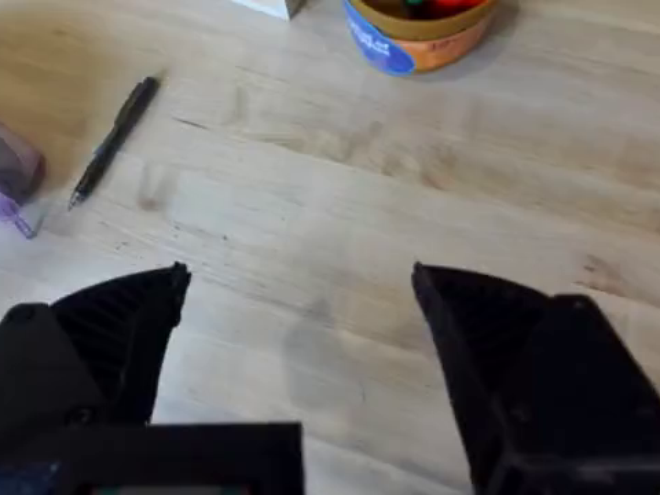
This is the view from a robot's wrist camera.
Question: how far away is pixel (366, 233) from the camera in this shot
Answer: Somewhere near 42.9 centimetres.

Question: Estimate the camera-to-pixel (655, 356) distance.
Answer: Approximately 39.5 centimetres.

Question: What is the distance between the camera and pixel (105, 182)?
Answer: That's 45.4 centimetres.

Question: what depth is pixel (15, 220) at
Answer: Approximately 44.7 centimetres.

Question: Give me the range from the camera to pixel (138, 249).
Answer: 44.1 centimetres.

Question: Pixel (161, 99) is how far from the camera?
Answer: 46.5 centimetres from the camera.

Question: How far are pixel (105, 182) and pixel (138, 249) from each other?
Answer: I'd say 7.4 centimetres.

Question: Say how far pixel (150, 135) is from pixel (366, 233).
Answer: approx 22.1 centimetres

